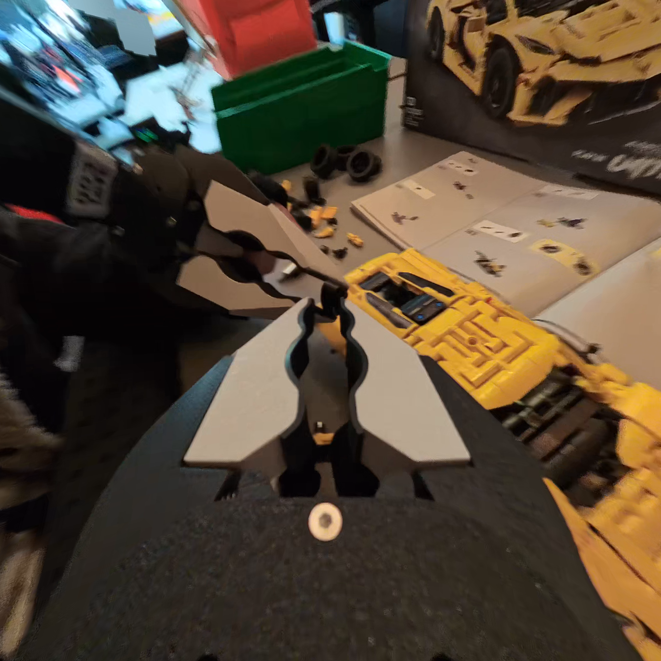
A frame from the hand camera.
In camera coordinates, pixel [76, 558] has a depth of 49 mm.
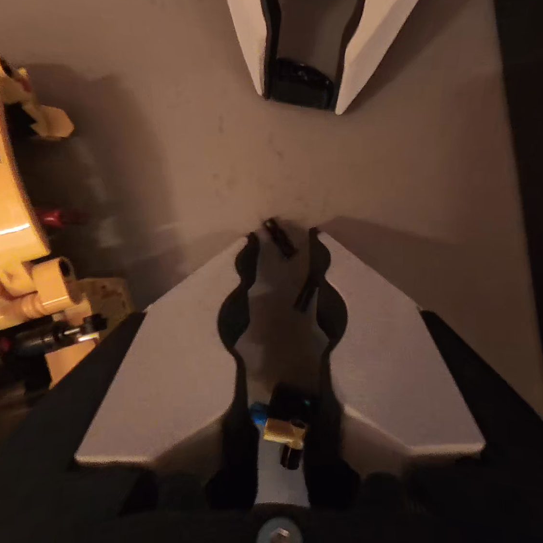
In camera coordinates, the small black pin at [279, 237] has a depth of 152 mm.
